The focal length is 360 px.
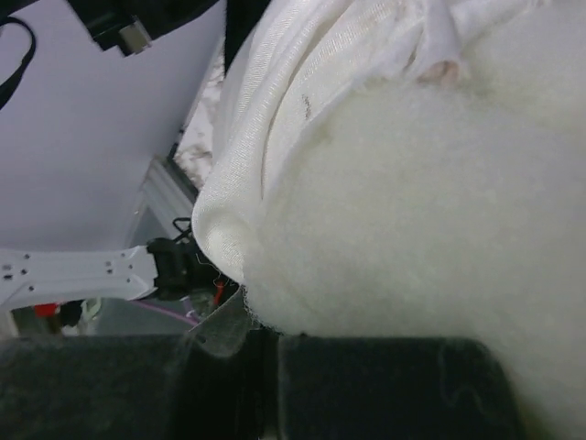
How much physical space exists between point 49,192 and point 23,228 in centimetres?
8.8

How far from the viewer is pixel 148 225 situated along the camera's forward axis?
0.77 meters

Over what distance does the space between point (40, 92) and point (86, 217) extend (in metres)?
0.28

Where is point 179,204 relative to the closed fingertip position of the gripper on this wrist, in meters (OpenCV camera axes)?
(-0.223, -0.054, 0.552)

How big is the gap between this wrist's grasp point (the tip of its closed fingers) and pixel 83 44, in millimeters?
579

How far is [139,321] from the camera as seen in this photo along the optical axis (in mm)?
760

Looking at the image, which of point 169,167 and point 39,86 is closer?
point 39,86

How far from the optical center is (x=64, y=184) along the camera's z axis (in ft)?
2.17

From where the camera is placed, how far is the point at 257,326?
0.267 ft

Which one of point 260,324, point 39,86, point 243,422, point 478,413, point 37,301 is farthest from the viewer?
point 39,86

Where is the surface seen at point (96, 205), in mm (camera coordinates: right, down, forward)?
(-412, -35, 736)

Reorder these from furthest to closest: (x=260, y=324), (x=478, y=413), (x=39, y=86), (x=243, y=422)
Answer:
(x=39, y=86), (x=260, y=324), (x=243, y=422), (x=478, y=413)

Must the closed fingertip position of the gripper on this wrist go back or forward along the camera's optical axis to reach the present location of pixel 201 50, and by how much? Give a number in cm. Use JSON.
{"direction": "forward", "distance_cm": 51.4}

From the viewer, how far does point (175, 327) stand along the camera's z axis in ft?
2.26

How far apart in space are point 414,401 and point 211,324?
0.06 m

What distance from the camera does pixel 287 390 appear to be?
31 mm

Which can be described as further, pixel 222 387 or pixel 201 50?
pixel 201 50

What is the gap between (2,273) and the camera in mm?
345

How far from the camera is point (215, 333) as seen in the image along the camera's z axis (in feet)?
0.25

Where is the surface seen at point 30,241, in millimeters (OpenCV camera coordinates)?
(-514, 36, 687)

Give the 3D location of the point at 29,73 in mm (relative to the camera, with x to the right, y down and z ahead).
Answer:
(-390, -218, 518)

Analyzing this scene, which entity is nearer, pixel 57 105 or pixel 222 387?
pixel 222 387

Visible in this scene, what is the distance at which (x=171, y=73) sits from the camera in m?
0.65

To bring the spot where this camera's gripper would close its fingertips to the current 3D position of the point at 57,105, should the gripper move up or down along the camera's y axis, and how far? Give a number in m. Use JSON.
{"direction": "up", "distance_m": 0.206}

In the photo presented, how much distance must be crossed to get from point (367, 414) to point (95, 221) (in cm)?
84.6

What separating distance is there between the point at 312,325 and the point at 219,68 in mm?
636
